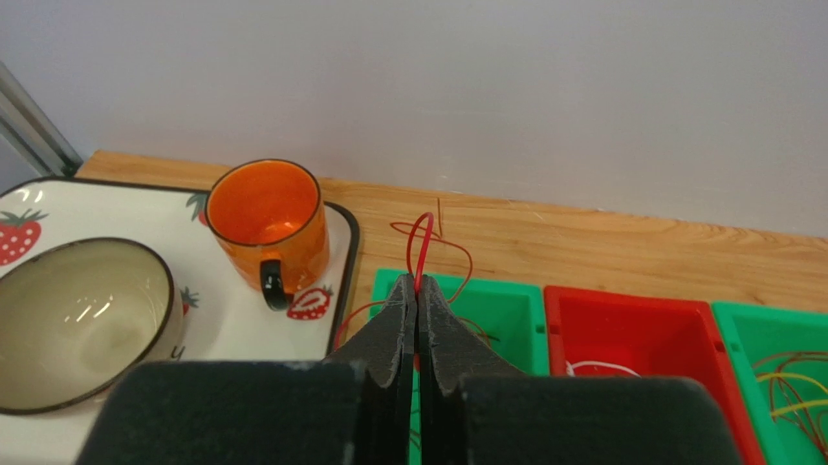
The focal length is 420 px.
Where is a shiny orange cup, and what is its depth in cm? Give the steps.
Location: (266, 205)
Edge pixels: (238, 166), (314, 282)
Size in pixels = sqrt((314 - 238)^2 + (282 - 166)^2) = 139 px
Physical size: about 11.4 cm
Depth = focal length * physical size / size in pixels = 420 * 11.4 / 139 = 34.4 cm
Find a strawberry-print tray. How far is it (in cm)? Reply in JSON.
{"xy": [59, 210], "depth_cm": 40.6}
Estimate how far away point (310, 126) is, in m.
0.406
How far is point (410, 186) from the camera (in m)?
0.457
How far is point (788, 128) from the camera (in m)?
0.344
